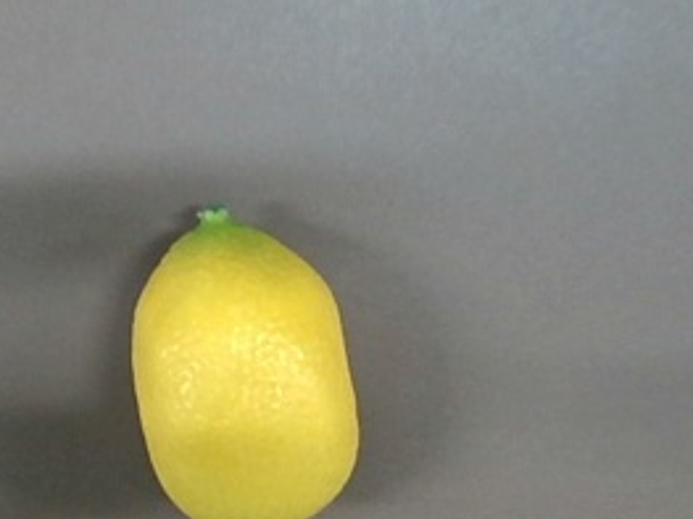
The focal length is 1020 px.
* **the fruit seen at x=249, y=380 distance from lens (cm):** 25
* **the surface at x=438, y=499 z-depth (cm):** 32
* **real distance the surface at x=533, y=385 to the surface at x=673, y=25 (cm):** 11
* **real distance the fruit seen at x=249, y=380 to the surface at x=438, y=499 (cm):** 10
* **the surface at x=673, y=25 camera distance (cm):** 30
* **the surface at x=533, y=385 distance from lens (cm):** 32
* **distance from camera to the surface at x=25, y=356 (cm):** 31
